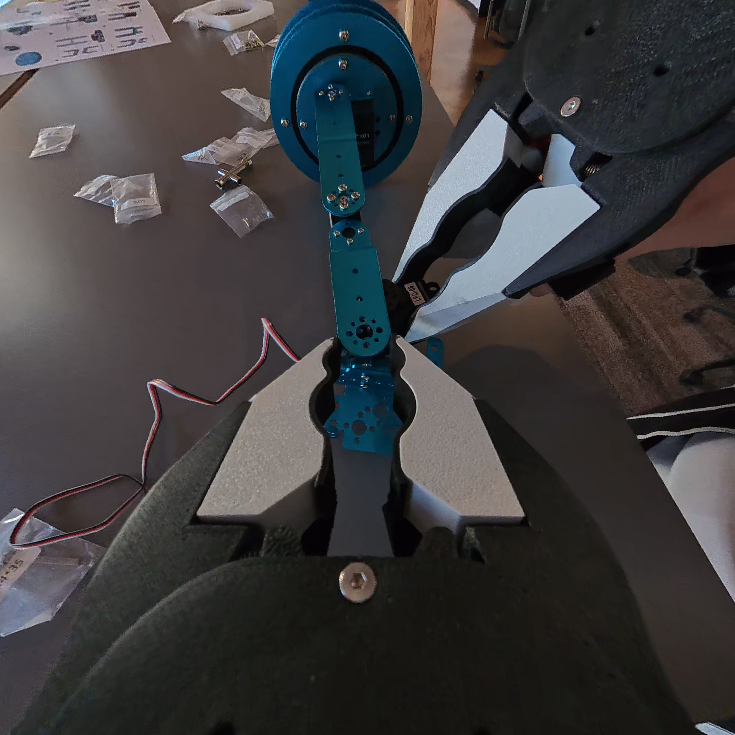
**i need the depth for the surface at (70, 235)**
Measured from the camera, the surface at (70, 235) is 28.0 centimetres away.

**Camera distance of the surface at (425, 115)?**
The scene depth at the surface at (425, 115) is 37.5 centimetres.

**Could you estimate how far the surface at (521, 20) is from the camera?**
The surface at (521, 20) lies at roughly 226.5 centimetres from the camera.

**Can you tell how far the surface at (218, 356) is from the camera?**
The scene depth at the surface at (218, 356) is 21.3 centimetres.

